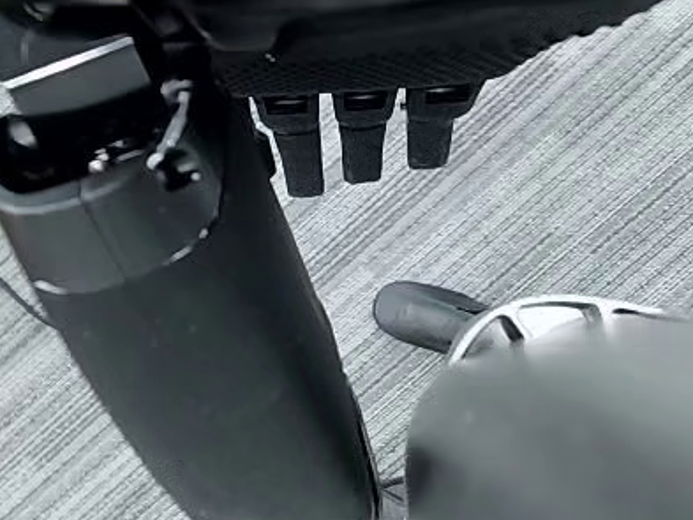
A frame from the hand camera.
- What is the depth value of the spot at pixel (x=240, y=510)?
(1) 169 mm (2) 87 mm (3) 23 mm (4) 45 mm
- (2) 87 mm
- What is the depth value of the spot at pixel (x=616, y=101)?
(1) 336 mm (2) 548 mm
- (2) 548 mm
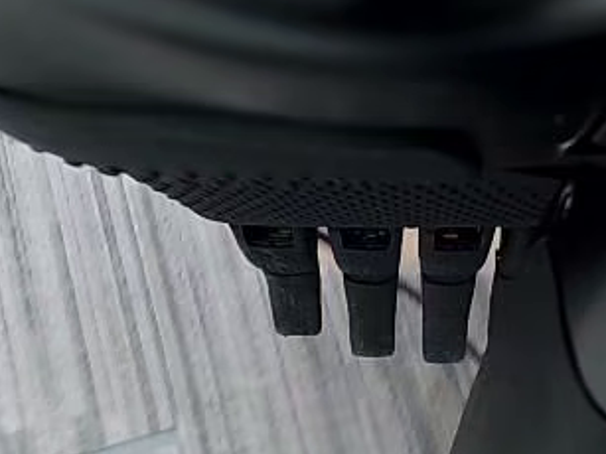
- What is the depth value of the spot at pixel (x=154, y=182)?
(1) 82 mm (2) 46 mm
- (1) 82 mm
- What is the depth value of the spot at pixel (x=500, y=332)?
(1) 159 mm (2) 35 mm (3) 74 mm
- (3) 74 mm
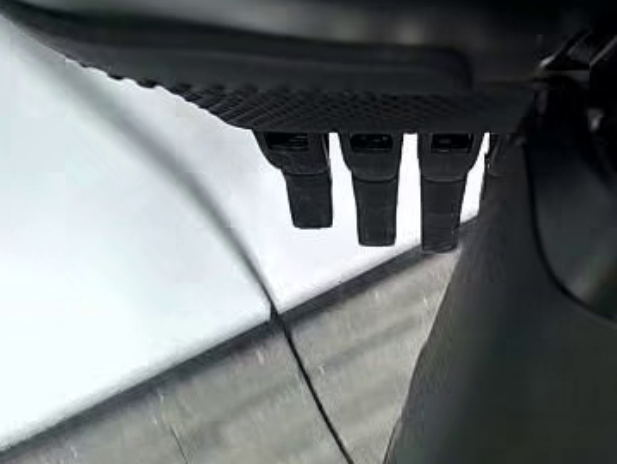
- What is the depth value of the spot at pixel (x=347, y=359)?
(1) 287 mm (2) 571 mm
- (2) 571 mm
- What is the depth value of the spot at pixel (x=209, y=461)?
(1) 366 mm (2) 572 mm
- (2) 572 mm
